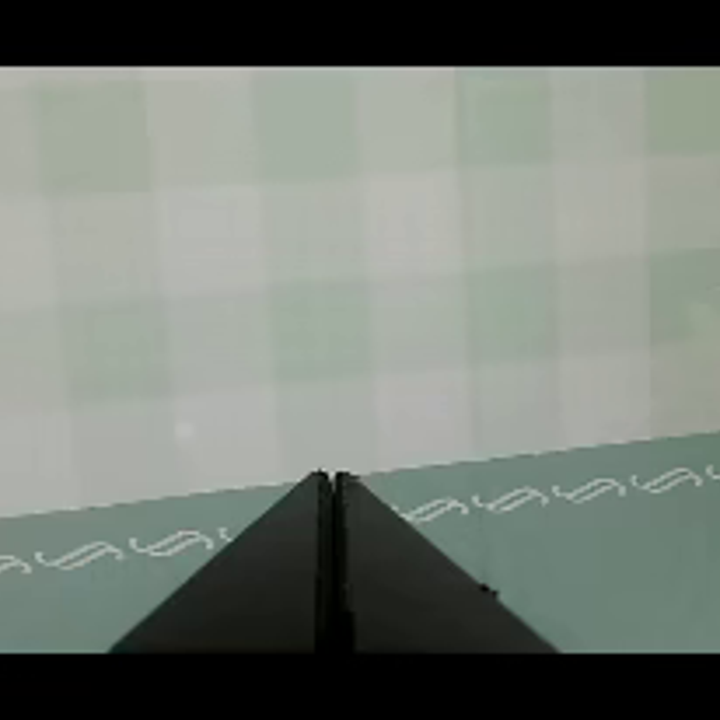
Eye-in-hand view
**Question:** Depth reading at the spot at <669, 127>? Use millimeters.
**Answer:** 343 mm

**Question:** Depth estimate for the spot at <152, 96>, please. Use millimeters.
**Answer:** 307 mm

**Question:** Depth reading at the spot at <291, 138>? Use millimeters.
**Answer:** 317 mm

